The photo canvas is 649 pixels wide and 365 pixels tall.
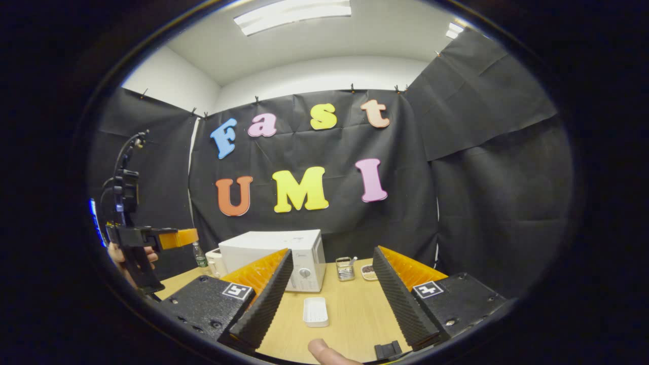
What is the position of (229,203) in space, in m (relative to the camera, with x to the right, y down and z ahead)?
(-0.663, 0.135, 0.978)

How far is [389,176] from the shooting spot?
0.971 metres

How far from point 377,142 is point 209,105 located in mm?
2038

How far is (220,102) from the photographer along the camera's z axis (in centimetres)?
146.8

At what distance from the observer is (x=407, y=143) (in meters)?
0.983

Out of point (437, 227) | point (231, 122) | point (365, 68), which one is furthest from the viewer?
point (365, 68)

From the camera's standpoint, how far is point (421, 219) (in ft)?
2.917

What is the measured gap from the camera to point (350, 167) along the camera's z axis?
101.3 centimetres

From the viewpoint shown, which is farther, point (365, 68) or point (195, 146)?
point (365, 68)

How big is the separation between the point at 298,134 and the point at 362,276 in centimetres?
103.3

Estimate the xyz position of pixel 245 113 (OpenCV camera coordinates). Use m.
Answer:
(-0.660, -0.672, 1.094)

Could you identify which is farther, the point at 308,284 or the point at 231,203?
the point at 231,203

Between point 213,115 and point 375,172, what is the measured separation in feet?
4.721

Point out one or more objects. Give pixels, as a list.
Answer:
- small white tray [315, 310]

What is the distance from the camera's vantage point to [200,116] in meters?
1.021

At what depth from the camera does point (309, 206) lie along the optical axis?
998mm

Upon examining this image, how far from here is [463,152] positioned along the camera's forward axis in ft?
2.042

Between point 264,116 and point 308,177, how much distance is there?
666 millimetres
